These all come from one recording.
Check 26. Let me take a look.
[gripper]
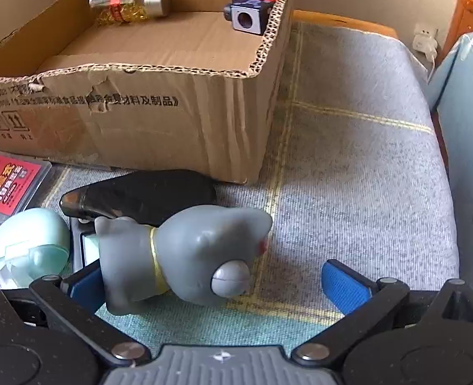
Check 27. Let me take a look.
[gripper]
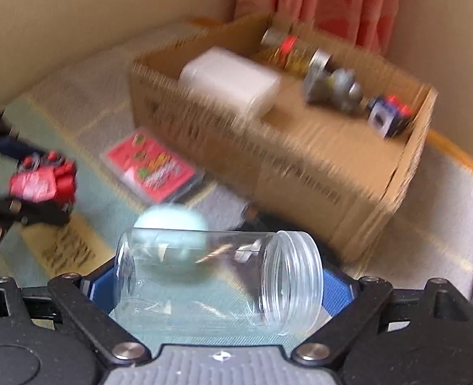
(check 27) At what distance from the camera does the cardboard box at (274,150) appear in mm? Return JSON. {"result_mm": 209}
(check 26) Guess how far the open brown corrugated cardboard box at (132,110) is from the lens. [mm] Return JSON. {"result_mm": 145}
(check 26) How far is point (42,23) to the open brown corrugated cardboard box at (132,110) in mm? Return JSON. {"result_mm": 227}
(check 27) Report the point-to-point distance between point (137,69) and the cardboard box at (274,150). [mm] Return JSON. {"result_mm": 140}
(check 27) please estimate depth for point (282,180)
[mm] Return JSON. {"result_mm": 222}
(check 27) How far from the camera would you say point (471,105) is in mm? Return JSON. {"result_mm": 798}
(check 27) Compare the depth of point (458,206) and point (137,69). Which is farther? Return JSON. {"result": "point (458,206)"}
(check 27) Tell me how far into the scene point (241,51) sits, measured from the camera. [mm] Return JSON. {"result_mm": 386}
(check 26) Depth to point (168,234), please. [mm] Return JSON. {"result_mm": 109}
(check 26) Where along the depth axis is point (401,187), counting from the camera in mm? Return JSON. {"result_mm": 181}
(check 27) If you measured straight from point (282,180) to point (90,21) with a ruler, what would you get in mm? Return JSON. {"result_mm": 366}
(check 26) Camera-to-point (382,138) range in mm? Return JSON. {"result_mm": 207}
